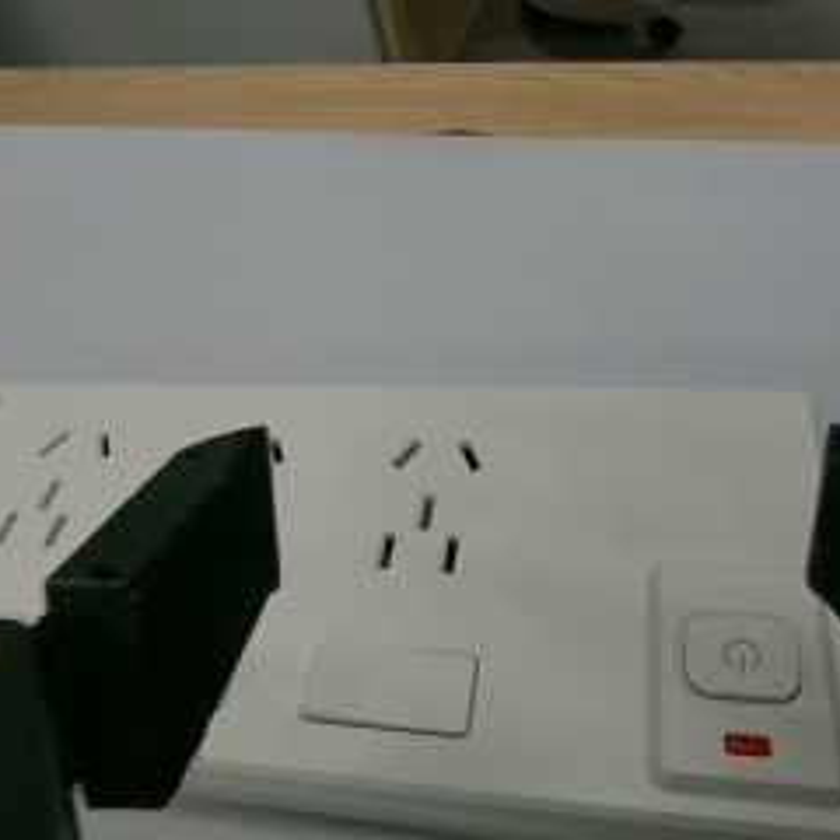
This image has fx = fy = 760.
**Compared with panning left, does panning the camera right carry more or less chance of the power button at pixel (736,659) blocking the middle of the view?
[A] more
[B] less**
[A]

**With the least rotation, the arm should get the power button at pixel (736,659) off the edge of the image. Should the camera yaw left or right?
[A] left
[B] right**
[A]

